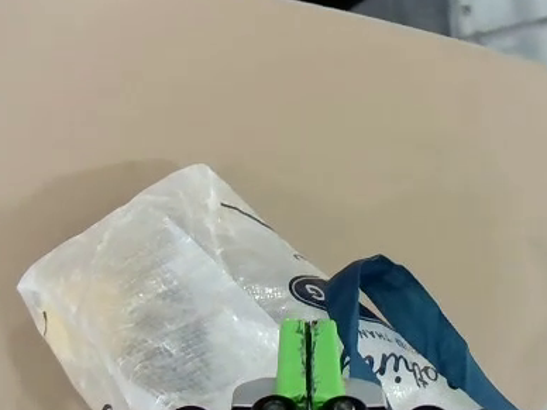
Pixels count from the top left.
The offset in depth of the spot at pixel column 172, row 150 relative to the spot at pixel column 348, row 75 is -4 inches.
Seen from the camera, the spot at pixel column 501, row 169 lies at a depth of 27 inches.
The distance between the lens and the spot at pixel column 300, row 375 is 4 inches.
